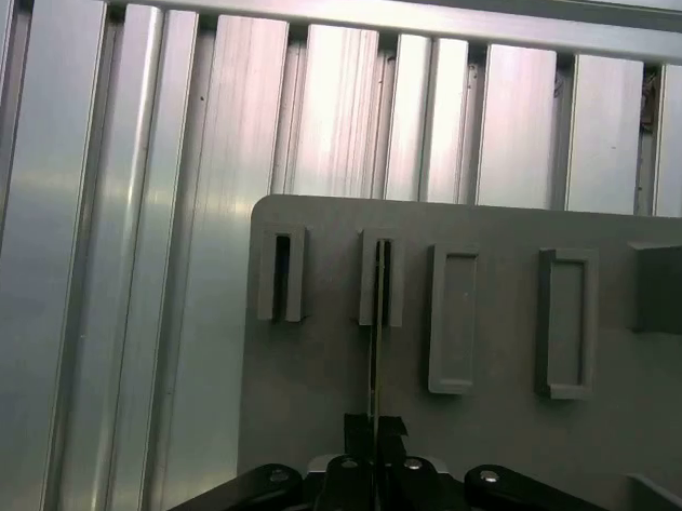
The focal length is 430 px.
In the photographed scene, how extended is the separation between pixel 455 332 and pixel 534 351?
1.44 inches

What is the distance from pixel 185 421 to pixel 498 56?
0.681 ft

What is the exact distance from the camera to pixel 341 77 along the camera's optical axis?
0.19 meters

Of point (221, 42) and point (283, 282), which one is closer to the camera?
point (283, 282)

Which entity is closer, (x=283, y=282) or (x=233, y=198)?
(x=283, y=282)

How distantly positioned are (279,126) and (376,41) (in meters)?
0.06

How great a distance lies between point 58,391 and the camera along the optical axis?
6.97 inches

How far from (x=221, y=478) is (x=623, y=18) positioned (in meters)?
0.26

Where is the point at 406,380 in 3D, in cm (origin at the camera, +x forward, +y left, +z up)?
(17.2, -2.7, -5.1)

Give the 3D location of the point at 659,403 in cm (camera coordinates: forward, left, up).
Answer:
(17.5, -13.2, -6.1)

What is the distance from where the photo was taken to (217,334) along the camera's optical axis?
179mm

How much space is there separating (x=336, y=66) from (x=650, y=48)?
14.0 cm

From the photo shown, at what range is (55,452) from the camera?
0.18 m

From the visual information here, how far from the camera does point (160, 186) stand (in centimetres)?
18.4

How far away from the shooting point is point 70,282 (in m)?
0.18

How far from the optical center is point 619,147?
18.8cm

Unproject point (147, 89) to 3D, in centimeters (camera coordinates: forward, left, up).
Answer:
(18.6, 8.4, 7.3)

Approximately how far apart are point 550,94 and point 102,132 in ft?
0.65

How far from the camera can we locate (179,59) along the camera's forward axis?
0.19 metres

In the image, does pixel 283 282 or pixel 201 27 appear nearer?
pixel 283 282

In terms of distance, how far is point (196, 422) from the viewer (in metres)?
0.18
